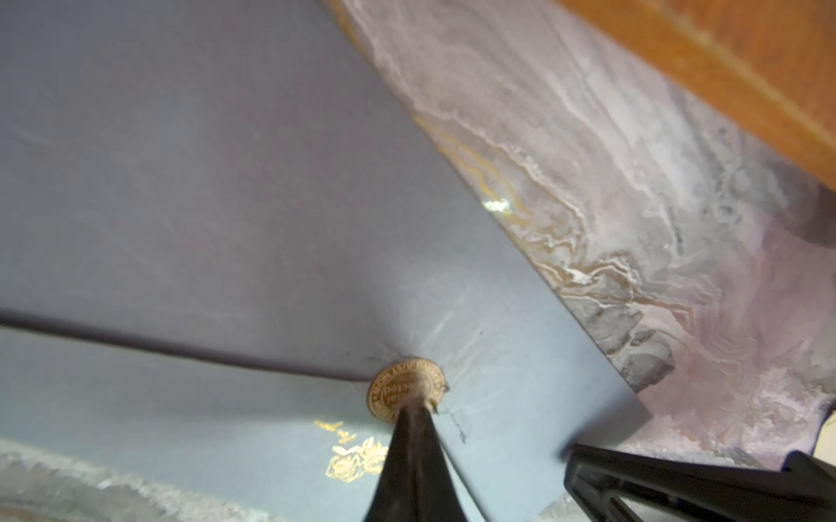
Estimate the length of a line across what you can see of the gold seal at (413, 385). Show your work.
Physical size: about 2.5 cm
Edge pixels: (367, 401), (444, 376)
Size in pixels = sqrt((444 - 367)^2 + (401 - 376)^2) = 81 px
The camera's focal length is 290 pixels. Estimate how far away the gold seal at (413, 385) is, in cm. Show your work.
Distance from the camera = focal length * physical size / size in pixels = 290 * 2.5 / 81 = 9.0 cm
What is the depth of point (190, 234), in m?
0.062
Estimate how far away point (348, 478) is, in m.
0.101
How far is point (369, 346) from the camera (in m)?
0.082
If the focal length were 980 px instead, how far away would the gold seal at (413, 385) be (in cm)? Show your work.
Distance from the camera = focal length * physical size / size in pixels = 980 * 2.5 / 81 = 30.2 cm
